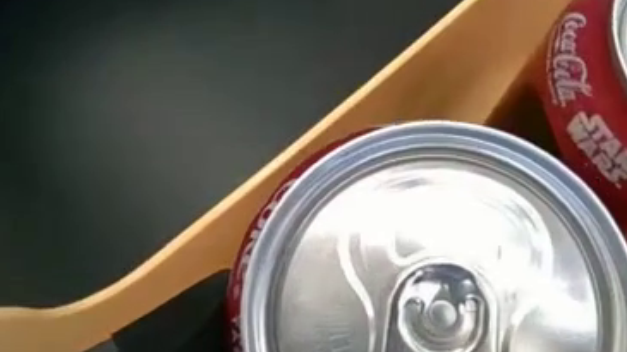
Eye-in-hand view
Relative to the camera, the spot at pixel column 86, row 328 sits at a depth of 13.7 centimeters.
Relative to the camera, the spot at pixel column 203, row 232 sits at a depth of 14.4 centimeters.
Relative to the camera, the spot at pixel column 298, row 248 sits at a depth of 8.1 centimeters.
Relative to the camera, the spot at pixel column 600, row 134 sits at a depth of 11.1 centimeters.
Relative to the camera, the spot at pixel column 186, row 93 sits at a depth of 24.2 centimeters.
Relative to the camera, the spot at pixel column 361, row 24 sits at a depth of 25.3 centimeters.
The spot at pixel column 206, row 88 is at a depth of 24.3 centimeters.
